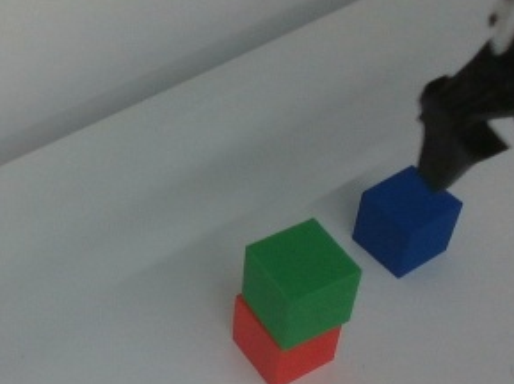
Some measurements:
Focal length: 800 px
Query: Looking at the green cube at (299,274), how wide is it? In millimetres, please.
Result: 66 mm
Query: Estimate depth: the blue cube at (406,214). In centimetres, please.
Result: The camera is 55.4 cm from the blue cube at (406,214).
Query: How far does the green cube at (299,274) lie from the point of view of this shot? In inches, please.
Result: Somewhere near 18.0 in.
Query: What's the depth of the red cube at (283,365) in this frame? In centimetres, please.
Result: I'd estimate 50.2 cm.
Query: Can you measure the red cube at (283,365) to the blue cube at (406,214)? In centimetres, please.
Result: 14.3 cm or so.
